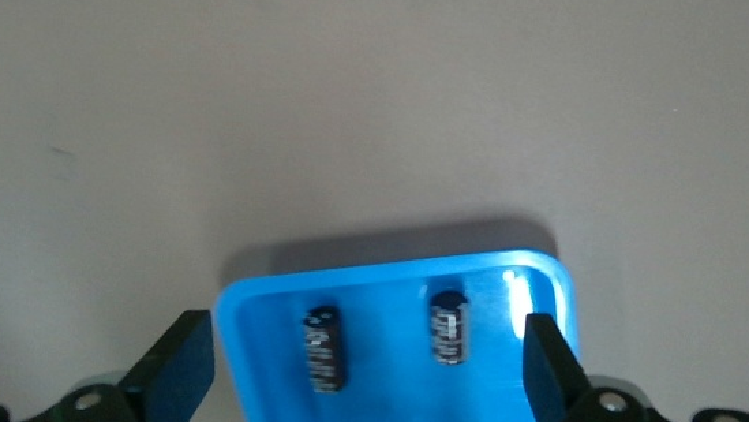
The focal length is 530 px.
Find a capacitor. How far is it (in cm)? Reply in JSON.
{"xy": [322, 322], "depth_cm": 39.8}
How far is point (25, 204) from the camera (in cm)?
41.2
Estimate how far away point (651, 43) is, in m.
0.345
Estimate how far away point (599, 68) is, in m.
0.352
